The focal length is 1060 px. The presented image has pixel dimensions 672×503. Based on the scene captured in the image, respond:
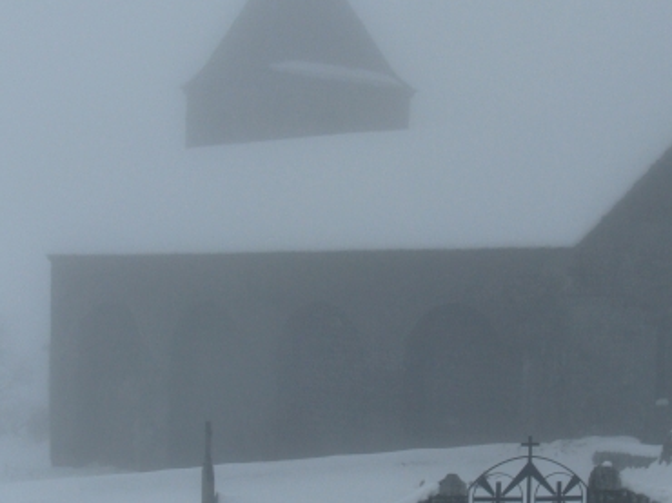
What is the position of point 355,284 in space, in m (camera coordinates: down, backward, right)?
(0.71, -23.08, 0.43)

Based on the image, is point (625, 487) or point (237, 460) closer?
point (625, 487)

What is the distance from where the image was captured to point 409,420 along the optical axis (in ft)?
76.6

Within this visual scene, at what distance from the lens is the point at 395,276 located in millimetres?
22930

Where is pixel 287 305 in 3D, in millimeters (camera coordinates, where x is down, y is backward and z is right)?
(1201, -23462, -1044)

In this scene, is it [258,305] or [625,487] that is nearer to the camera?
[625,487]

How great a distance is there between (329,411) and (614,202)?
774cm

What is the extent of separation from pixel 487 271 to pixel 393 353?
2722mm

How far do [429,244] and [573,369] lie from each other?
409 cm

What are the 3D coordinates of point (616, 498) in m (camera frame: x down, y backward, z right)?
(3.03, -12.86, 3.45)

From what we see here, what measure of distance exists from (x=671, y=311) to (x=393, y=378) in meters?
6.34

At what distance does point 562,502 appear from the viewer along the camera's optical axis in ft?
41.6

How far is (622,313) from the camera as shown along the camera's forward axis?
22715 millimetres

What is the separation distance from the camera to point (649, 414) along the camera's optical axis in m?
22.7

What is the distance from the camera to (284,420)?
77.5ft

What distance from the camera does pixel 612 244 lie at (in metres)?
22.7

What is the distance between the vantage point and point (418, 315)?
22959 mm

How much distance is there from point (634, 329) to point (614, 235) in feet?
6.94

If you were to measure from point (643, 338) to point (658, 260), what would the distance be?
68.8 inches

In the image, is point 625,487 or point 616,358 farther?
point 616,358

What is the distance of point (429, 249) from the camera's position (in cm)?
2280
